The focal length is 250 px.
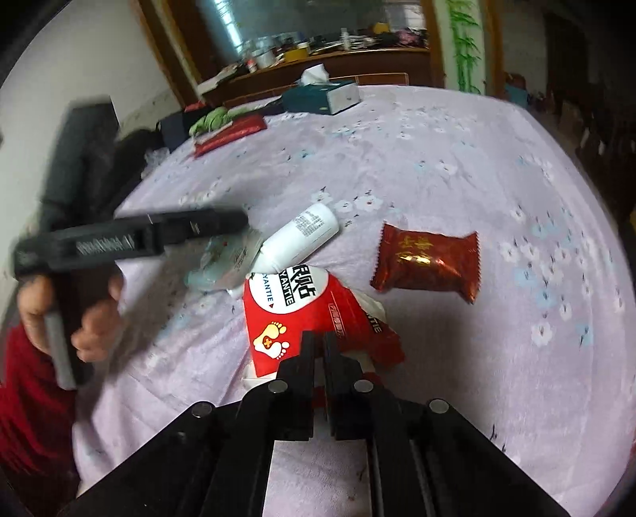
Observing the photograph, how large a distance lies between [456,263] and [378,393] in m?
0.100

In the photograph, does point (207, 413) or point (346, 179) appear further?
point (346, 179)

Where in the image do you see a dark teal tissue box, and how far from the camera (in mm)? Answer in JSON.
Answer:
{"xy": [322, 98], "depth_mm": 361}

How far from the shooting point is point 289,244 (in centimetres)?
17.6

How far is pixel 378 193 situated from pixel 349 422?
0.205 m

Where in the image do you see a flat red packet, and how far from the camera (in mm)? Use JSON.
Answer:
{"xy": [231, 135], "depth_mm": 420}

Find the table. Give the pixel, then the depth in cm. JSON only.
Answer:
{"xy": [457, 167], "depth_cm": 21.9}

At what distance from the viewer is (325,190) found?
24.3 centimetres

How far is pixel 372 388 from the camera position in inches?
2.98

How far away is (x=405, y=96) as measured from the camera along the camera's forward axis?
0.394 meters

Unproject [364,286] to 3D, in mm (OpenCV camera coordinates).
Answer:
(35, 9, 166)

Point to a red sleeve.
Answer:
(28, 398)

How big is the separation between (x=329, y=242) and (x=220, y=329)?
11.1 cm

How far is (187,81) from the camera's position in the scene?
1063 mm

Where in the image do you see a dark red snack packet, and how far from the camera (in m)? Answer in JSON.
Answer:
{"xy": [427, 261], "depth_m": 0.134}

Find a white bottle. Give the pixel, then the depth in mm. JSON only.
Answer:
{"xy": [300, 237], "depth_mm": 177}

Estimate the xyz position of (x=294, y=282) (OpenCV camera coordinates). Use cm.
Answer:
(-1.1, 0.5, 14.0)

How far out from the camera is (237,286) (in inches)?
6.67

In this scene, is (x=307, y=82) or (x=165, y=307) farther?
(x=307, y=82)

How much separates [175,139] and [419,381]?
1474mm

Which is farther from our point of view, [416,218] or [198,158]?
[198,158]

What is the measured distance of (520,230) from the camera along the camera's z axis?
0.155m

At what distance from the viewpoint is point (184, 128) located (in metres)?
1.014
